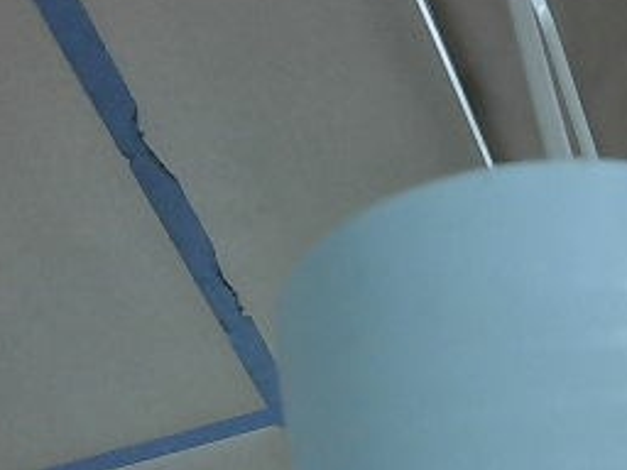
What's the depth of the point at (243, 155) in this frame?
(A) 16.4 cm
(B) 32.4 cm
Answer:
(B)
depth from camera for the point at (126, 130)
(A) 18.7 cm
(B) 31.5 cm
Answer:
(B)
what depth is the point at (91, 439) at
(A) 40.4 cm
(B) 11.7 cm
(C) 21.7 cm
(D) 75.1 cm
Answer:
(A)
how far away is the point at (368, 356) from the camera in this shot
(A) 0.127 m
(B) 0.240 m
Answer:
(A)
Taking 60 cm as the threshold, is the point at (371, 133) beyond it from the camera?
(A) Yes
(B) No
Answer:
(B)
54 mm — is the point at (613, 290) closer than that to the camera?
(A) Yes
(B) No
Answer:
(B)
